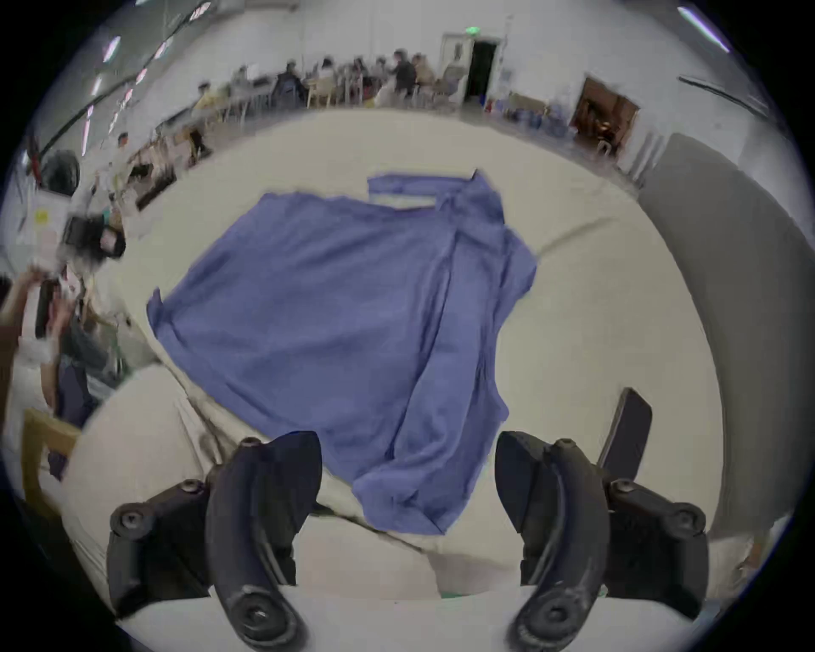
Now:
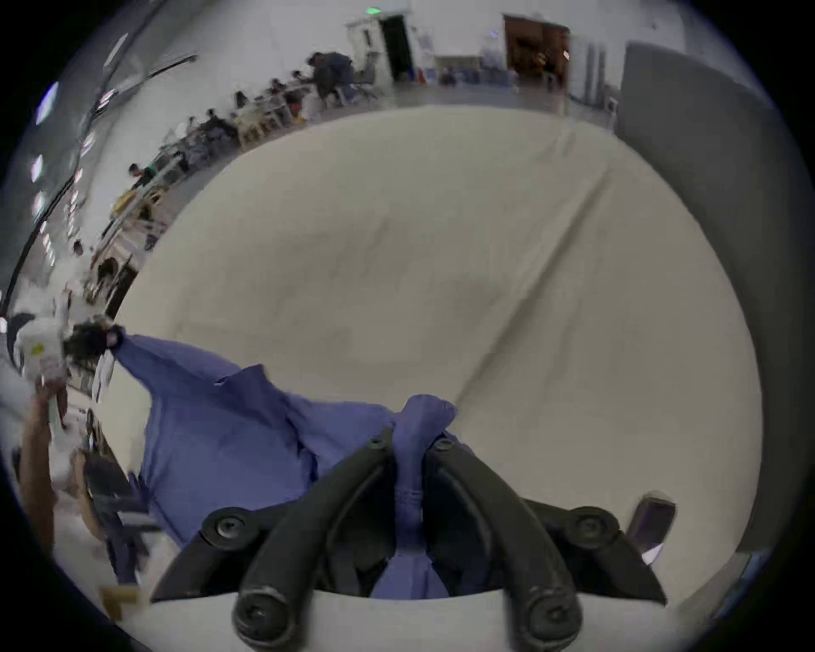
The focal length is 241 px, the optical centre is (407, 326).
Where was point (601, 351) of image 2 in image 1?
[587, 296]
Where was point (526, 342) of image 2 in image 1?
[538, 278]
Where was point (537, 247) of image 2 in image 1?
[546, 235]
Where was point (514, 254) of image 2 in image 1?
[531, 236]
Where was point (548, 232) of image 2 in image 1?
[554, 230]
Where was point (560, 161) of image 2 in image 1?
[571, 192]
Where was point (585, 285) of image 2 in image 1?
[577, 261]
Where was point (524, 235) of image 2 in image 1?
[538, 228]
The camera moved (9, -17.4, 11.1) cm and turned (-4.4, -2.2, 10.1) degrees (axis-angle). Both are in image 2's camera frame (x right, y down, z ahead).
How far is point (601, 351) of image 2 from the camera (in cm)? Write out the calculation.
In image 1: (587, 296)
Lens distortion: too large to triangulate
Estimated depth ≈ 23.9 cm
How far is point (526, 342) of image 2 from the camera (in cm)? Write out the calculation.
In image 1: (538, 278)
Lens distortion: too large to triangulate
Estimated depth ≈ 25.9 cm
